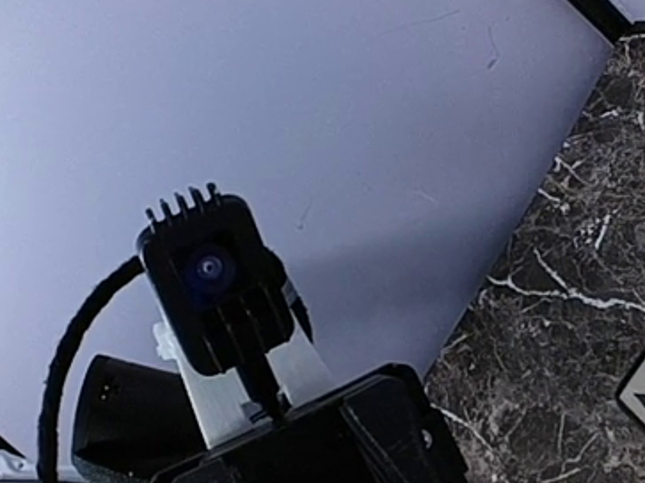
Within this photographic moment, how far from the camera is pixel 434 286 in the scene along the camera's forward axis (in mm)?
735

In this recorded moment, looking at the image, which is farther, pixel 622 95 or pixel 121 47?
pixel 622 95

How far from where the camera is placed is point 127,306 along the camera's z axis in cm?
64.5

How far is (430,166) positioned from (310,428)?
1.788ft

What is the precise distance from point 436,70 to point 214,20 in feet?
0.838

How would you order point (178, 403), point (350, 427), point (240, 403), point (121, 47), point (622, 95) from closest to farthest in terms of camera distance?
point (350, 427), point (240, 403), point (178, 403), point (121, 47), point (622, 95)

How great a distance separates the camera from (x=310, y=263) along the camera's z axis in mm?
688

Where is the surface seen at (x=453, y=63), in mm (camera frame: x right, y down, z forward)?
(150, -206, 669)

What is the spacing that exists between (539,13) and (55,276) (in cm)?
64.2

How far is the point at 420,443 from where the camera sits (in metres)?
0.166

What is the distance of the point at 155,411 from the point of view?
25.8cm

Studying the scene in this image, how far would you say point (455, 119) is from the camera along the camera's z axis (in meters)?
0.686

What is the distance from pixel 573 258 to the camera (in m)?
0.585

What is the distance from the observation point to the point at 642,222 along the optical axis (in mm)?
521

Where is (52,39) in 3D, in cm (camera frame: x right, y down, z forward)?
(-27.8, -19.9, 55.5)

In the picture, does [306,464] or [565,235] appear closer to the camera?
[306,464]

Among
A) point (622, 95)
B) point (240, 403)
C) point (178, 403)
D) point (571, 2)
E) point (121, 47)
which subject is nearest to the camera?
point (240, 403)

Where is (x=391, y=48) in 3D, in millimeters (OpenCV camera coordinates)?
(75, -213, 647)

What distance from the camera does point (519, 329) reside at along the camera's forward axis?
609 mm

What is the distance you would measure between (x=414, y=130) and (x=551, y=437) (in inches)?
14.38

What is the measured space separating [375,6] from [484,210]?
0.914 feet

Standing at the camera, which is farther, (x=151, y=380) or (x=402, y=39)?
(x=402, y=39)

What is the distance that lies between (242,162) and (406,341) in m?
0.300
